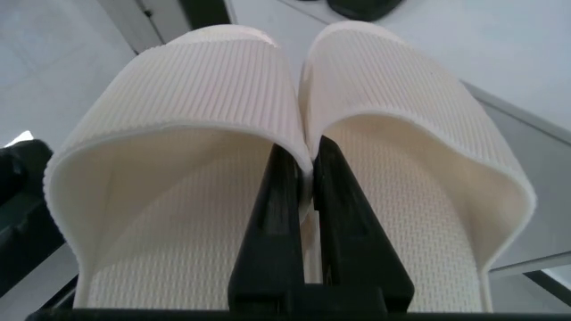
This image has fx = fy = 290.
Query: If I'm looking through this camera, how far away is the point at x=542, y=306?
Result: Roughly 64.5 centimeters.
